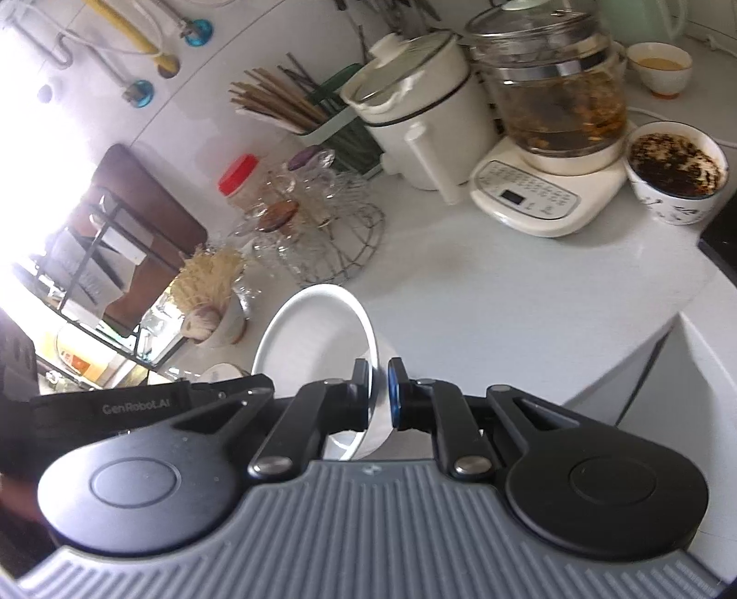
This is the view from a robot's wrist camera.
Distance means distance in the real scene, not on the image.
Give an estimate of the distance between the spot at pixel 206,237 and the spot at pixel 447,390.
Approximately 66.1 centimeters
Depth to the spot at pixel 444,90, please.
Approximately 34.7 centimeters
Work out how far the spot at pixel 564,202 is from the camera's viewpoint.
Approximately 30.2 centimeters
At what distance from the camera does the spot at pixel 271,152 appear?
Approximately 54.2 centimeters
